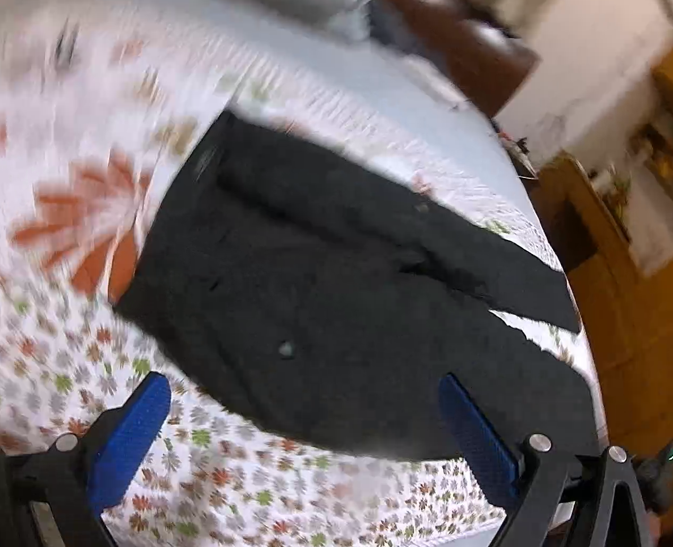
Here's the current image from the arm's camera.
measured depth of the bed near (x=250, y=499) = 177 mm.
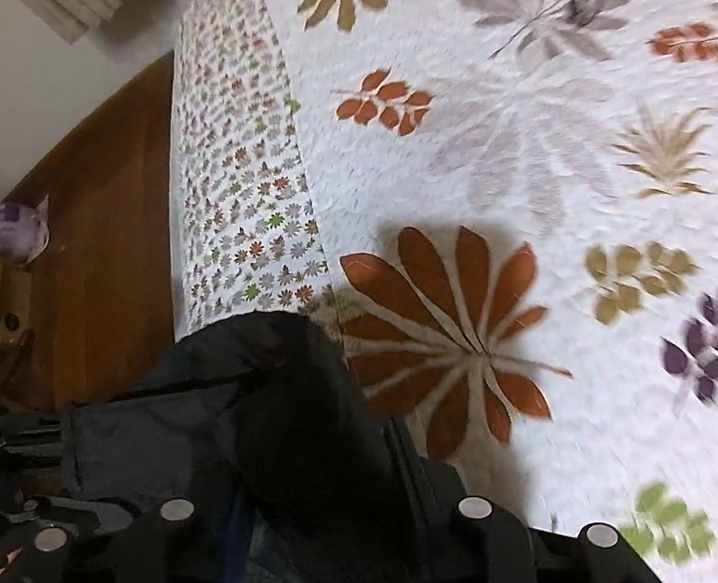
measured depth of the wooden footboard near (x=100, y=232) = 1232 mm.
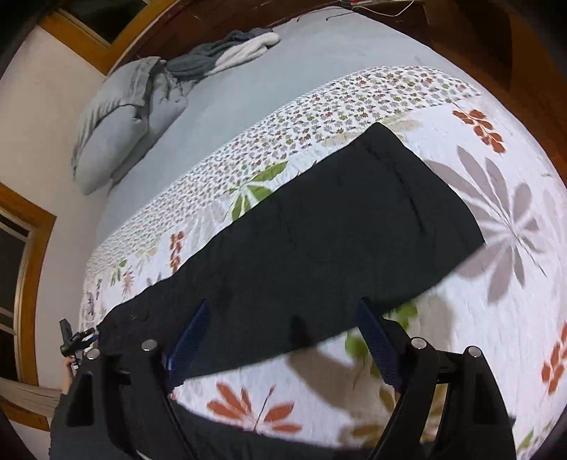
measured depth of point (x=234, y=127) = 488 mm.
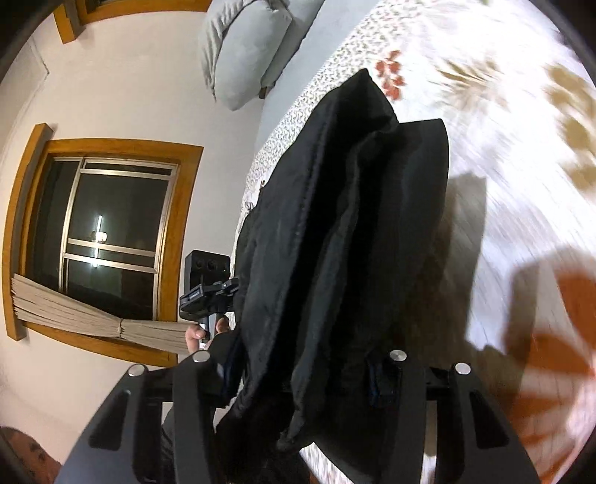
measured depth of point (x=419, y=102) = 167 mm.
